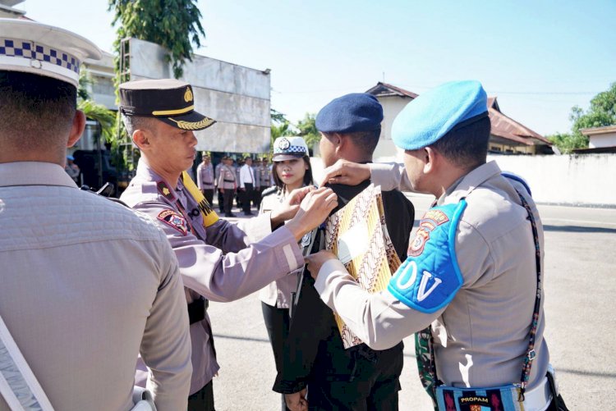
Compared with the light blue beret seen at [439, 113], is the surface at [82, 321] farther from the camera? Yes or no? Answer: no
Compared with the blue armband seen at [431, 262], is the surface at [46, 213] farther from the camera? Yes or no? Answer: no
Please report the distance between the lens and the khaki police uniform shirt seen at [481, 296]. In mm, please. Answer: ~1289 mm
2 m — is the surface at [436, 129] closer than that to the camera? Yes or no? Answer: yes
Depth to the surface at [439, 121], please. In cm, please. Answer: ~132.1 cm
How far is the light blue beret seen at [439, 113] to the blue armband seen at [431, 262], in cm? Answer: ~37.9 cm
